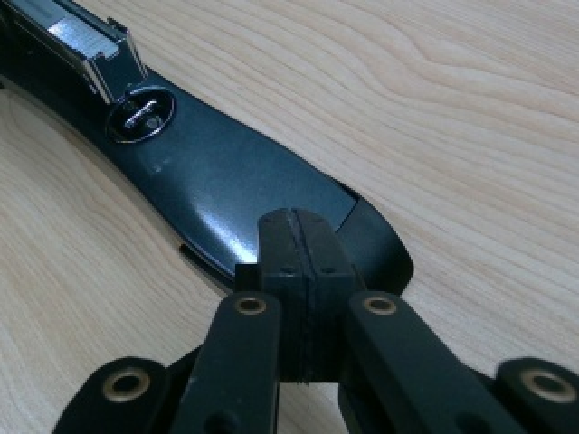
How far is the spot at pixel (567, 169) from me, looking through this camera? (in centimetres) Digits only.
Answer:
14.6
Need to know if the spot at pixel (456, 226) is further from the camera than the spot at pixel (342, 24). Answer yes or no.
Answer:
No.
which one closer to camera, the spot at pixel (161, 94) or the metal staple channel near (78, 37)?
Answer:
metal staple channel near (78, 37)
